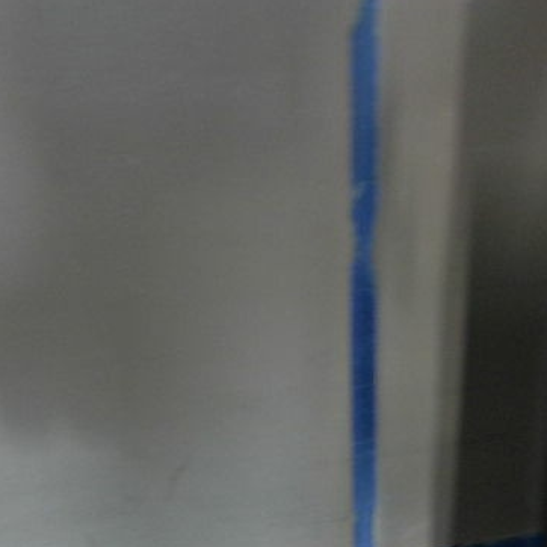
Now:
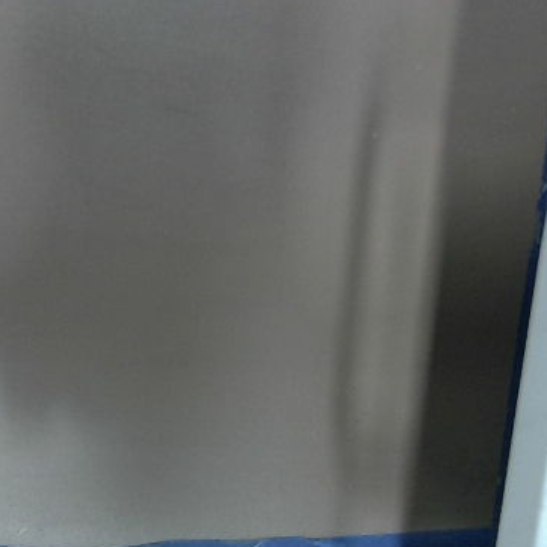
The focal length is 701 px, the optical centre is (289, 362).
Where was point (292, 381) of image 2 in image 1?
[89, 442]
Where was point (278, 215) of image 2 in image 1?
[37, 262]
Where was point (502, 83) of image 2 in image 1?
[291, 76]
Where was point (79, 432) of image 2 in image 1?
out of view
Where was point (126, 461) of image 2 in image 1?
out of view
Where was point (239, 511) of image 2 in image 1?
out of view
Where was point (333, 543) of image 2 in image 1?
out of view
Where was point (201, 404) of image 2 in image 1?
out of view
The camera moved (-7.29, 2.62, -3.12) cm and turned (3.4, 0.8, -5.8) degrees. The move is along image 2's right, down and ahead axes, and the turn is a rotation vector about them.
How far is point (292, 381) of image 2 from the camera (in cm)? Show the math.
Match in image 1: (89, 442)
Lens distortion: small
Without the rotation = (89, 442) rotated by (-3.4, -0.8, 5.8) degrees = (68, 463)
Shift in x = 68 − 292 = -224 px
Pixels from centre = 68 − 289 = -221 px
Depth = (focal length × move right − pixels from centre × move ahead) ÷ shift = (701 × (-7.29) − (-221) × (-3.12)) ÷ (-224) = (-5110.29 − 689.52) ÷ (-224) = -5799.81 ÷ (-224) = 25.9 cm
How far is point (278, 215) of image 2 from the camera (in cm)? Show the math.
Match in image 1: (37, 262)
Lens distortion: small
Without the rotation = (37, 262) rotated by (-3.4, -0.8, 5.8) degrees = (37, 278)
Shift in x = 37 − 278 = -241 px
Pixels from centre = 37 − 289 = -252 px
Depth = (focal length × move right − pixels from centre × move ahead) ÷ shift = (701 × (-7.29) − (-252) × (-3.12)) ÷ (-241) = (-5110.29 − 786.24) ÷ (-241) = -5896.53 ÷ (-241) = 24.5 cm
